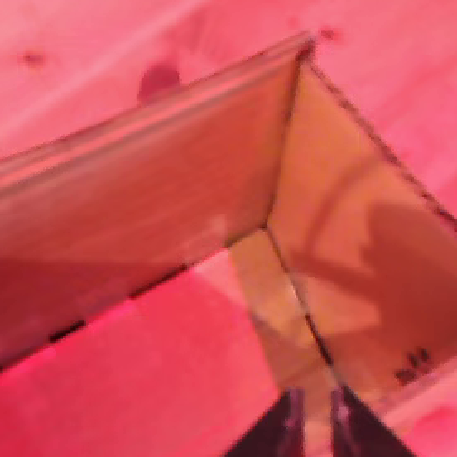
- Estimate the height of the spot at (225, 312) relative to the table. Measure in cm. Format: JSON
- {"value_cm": 3.4}
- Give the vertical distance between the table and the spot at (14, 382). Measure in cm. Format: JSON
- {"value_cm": 2.8}
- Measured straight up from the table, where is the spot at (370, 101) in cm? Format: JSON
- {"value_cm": 0.0}
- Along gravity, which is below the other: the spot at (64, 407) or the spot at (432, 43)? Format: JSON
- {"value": "spot at (432, 43)"}
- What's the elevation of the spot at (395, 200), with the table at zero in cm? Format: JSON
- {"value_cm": 15.7}
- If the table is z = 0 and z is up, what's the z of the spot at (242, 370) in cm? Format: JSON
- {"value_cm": 3.3}
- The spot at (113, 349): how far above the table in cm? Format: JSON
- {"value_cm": 3.2}
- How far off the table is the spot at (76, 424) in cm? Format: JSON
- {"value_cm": 3.1}
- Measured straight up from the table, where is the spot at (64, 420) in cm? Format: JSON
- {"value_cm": 3.1}
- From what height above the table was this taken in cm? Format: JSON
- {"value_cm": 34.6}
